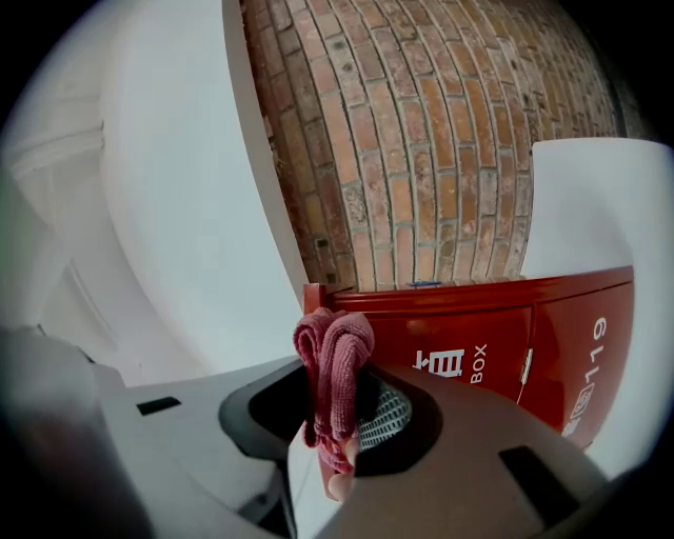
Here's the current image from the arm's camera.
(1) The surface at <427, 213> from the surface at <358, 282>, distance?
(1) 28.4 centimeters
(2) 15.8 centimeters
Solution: (1)
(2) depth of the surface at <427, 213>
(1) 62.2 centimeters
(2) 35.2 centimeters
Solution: (2)
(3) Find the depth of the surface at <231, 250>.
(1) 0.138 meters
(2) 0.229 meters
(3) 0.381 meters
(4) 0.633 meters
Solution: (3)
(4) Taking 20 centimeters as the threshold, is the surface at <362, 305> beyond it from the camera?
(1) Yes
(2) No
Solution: (2)
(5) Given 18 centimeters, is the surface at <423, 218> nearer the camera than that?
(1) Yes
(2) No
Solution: (2)
